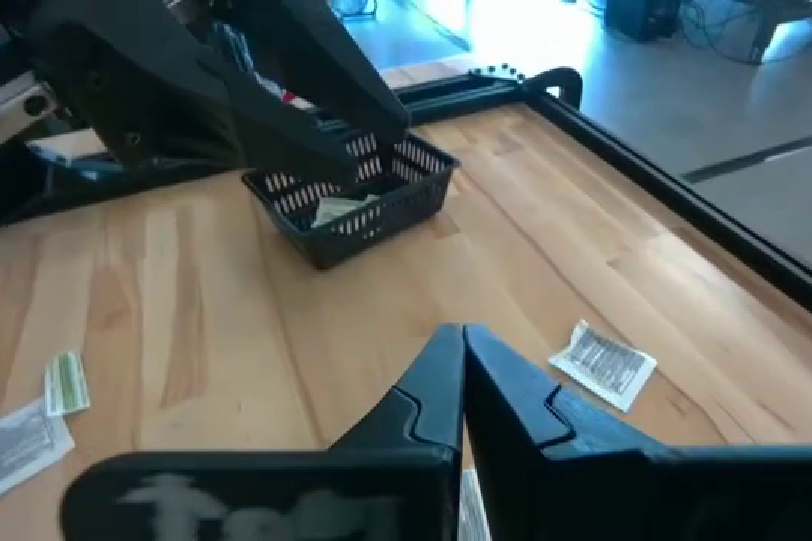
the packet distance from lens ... 0.321 meters.
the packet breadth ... 0.051 meters.
